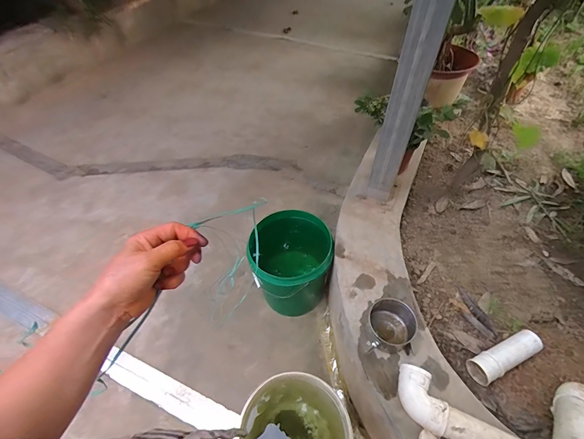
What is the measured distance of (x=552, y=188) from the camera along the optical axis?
1645 mm

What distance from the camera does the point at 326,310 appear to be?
145.2cm

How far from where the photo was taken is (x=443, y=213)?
1.509m

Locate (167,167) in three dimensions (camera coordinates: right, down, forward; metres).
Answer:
(-0.848, -0.357, 2.142)

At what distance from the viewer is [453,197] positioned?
1566 millimetres

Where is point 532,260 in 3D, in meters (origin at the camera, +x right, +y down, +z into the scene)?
(1.046, 0.178, 1.363)

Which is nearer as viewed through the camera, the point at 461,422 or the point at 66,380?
the point at 66,380

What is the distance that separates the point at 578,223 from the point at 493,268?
0.559 meters

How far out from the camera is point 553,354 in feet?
3.508

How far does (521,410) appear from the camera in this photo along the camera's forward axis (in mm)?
962

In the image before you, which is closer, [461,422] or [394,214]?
[461,422]

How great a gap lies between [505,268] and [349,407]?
860 millimetres

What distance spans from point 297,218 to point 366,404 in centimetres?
68.2

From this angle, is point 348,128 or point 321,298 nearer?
point 321,298

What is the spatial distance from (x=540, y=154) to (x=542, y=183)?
29.1cm

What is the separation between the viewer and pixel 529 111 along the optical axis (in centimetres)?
223.5

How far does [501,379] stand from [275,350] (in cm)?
81.5

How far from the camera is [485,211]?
152.8 cm

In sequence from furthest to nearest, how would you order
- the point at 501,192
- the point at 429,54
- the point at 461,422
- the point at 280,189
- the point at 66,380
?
the point at 280,189 → the point at 501,192 → the point at 429,54 → the point at 461,422 → the point at 66,380

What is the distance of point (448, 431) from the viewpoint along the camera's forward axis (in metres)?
0.772

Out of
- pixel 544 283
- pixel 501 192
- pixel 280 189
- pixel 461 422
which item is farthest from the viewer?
pixel 280 189

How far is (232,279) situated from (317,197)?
752mm

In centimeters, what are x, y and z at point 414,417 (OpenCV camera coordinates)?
(31.5, 51.1, 80.8)
